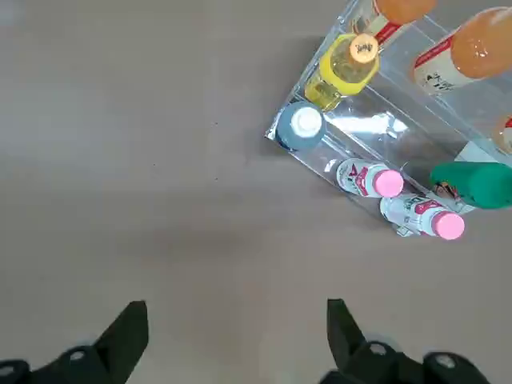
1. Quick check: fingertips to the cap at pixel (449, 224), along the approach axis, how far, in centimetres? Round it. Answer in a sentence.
Along where the gripper points, the separation between its tips and the cap at pixel (449, 224) is 28 cm.
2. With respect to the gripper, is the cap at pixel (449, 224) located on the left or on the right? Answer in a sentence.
To grasp the cap at pixel (449, 224), the jaws have to slide right.
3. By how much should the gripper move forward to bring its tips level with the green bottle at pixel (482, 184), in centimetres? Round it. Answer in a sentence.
Projected onto the approach axis, the distance from the fingertips to the green bottle at pixel (482, 184) comes to 26 cm.
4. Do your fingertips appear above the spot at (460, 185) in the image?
No.
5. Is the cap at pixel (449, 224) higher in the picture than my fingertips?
Yes.
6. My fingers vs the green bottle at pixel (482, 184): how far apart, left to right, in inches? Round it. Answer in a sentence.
To be in line with the green bottle at pixel (482, 184), the fingertips should slide 12 in to the right.
